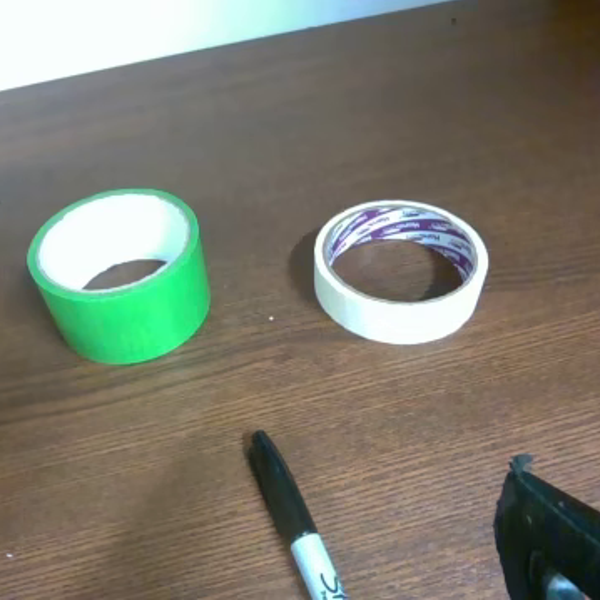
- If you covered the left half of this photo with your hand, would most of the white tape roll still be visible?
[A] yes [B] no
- [A]
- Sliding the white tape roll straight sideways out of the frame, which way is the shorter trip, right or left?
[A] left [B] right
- [B]
